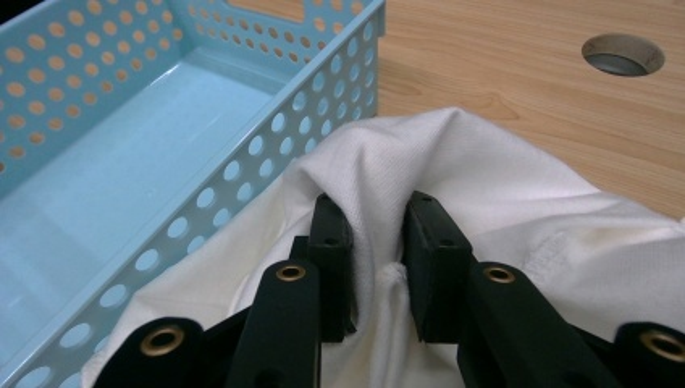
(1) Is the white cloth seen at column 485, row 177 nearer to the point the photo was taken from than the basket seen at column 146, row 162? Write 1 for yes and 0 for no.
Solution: 1
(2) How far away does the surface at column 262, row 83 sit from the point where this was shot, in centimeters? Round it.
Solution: Around 28 centimeters.
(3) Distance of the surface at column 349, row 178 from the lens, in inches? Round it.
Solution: About 4 inches from the camera.
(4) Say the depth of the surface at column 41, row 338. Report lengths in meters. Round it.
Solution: That's 0.10 meters.
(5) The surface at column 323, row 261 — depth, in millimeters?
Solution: 74 millimeters.
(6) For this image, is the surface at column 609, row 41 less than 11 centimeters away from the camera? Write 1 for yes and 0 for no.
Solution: 0
